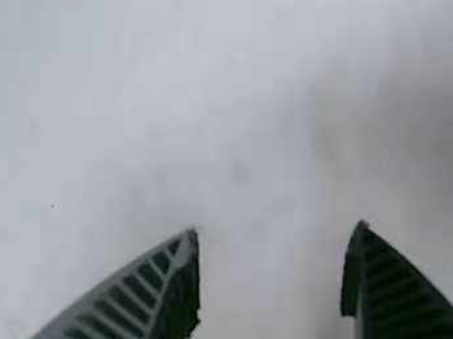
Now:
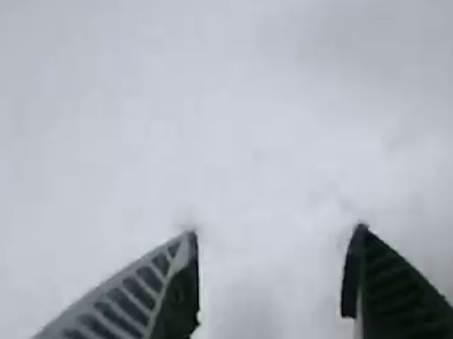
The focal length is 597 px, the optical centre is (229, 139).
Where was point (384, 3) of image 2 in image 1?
out of view
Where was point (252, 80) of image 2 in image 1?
out of view
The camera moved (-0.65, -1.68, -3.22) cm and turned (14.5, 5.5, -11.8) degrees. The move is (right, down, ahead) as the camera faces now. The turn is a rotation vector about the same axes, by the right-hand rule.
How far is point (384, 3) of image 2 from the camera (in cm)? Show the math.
Same point in image 1: out of view, so can't triangulate
Depth ~ 26.7 cm
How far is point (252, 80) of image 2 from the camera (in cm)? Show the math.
Same point in image 1: out of view, so can't triangulate
Depth ~ 26.0 cm
